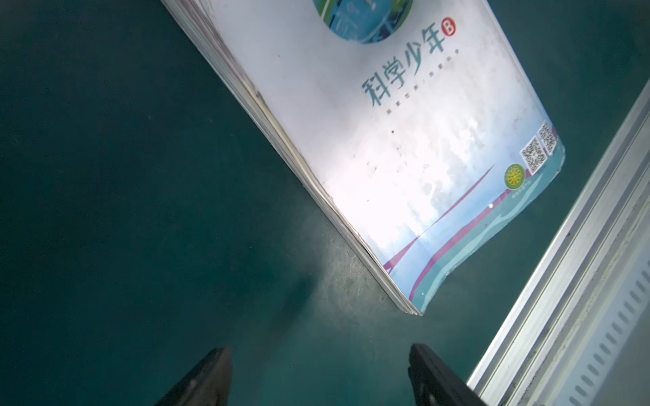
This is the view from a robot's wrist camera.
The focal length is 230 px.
How far left or right of the fingertips is the book (mm)? Return JSON. Use signs: + is right. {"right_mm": 38}
How far forward, along the gripper's axis, is the book from the tips of the jaws (mm)? Return JSON. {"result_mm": 85}
